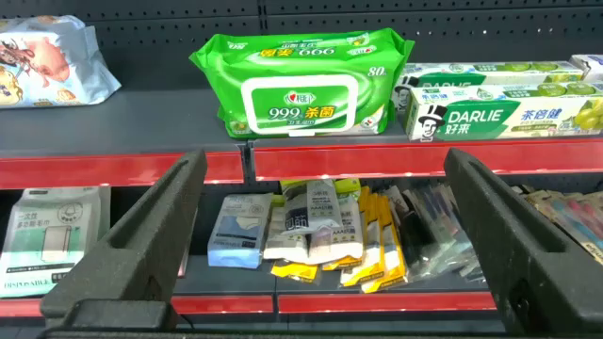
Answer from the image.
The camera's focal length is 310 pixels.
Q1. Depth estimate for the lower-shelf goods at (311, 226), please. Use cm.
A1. 68.6cm

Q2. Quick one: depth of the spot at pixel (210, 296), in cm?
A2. 68.5cm

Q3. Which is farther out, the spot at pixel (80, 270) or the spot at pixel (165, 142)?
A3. The spot at pixel (165, 142)

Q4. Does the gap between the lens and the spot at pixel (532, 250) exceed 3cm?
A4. Yep

